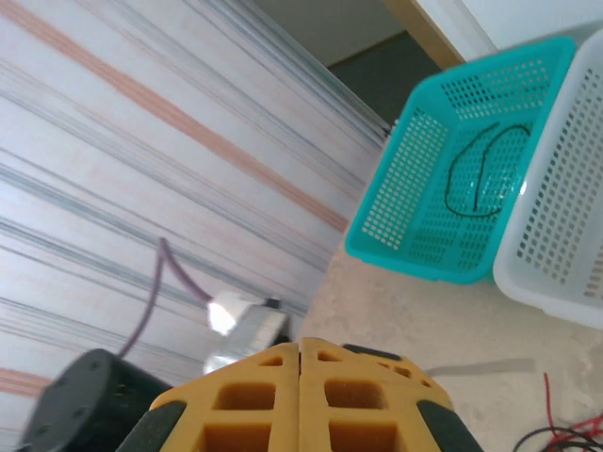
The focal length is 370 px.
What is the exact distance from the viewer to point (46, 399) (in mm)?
220

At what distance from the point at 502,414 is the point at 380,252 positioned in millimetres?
280

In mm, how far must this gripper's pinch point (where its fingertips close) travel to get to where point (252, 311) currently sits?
105

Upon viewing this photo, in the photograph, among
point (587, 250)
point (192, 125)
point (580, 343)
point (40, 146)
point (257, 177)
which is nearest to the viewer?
point (580, 343)

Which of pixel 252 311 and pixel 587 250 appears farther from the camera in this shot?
pixel 587 250

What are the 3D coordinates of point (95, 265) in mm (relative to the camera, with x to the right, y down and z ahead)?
(-359, 73, 649)

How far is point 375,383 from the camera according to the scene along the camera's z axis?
0.071m

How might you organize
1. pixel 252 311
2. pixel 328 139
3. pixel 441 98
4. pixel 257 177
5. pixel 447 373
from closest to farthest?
pixel 252 311
pixel 447 373
pixel 441 98
pixel 257 177
pixel 328 139

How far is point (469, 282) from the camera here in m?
0.414

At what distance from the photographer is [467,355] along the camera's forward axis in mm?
483

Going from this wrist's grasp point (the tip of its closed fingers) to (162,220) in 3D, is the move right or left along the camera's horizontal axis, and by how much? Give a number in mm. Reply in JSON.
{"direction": "left", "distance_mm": 258}

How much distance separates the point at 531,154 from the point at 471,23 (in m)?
0.320

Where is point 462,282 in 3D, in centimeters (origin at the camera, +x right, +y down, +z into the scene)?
(18.6, 6.8, 42.2)

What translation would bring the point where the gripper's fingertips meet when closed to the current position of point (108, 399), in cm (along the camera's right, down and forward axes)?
(-10.2, 6.0, 10.1)

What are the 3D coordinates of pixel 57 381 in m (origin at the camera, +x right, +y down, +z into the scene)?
(-0.149, 0.097, 0.227)

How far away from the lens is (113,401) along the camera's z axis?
0.196 meters

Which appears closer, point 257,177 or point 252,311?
point 252,311

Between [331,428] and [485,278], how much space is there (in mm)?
515

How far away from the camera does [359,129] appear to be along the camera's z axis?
0.899 m

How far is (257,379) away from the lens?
0.072 metres

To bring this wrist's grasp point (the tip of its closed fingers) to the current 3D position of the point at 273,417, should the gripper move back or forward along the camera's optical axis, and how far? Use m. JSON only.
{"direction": "back", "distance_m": 0.034}

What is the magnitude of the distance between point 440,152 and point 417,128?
0.063 metres

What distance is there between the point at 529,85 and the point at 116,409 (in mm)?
637

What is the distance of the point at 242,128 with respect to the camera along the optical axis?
758 millimetres

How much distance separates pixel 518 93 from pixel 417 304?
0.361m

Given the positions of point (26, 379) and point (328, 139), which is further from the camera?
point (328, 139)

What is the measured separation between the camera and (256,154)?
77.9 centimetres
